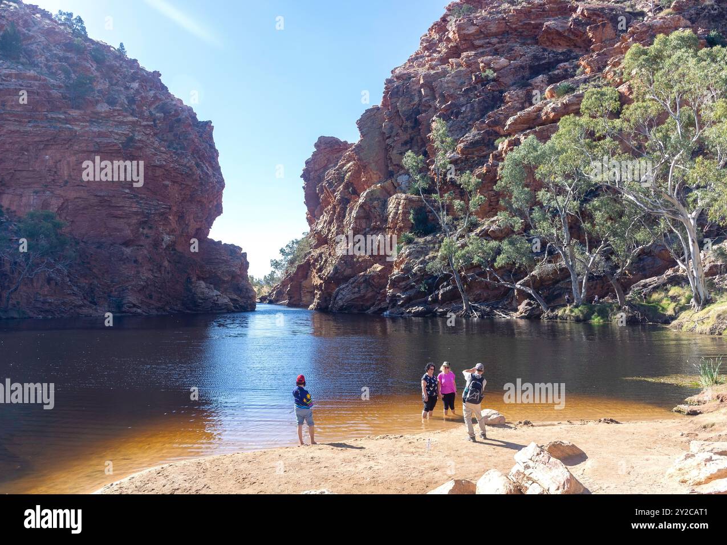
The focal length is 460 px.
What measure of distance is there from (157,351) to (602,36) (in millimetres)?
78528

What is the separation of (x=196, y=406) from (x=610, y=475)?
43.9 feet

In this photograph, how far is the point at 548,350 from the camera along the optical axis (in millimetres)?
28093

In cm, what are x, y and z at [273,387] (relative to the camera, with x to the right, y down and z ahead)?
(-379, 489, 1965)

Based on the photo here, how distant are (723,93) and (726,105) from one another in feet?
21.2

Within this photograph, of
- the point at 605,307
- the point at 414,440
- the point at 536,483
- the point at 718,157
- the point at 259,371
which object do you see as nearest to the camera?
the point at 536,483

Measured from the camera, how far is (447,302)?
65.4 metres

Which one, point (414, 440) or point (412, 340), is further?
point (412, 340)

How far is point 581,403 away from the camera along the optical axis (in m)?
15.6

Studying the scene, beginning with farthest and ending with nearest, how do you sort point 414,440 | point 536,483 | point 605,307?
point 605,307, point 414,440, point 536,483

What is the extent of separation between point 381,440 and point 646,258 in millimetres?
53949

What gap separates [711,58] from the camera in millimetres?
37712

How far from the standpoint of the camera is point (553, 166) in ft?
151

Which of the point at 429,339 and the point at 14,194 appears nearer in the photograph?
the point at 429,339

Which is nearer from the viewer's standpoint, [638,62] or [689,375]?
[689,375]

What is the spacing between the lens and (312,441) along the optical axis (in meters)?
11.6

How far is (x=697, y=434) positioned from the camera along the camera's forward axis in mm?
10418

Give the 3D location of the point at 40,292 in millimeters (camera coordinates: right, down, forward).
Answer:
(-48986, 3071, 70657)

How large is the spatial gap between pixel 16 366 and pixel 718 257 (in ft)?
182

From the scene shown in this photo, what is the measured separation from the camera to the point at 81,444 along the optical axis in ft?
40.3

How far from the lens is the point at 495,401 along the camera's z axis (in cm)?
1632

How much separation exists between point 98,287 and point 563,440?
82.8m
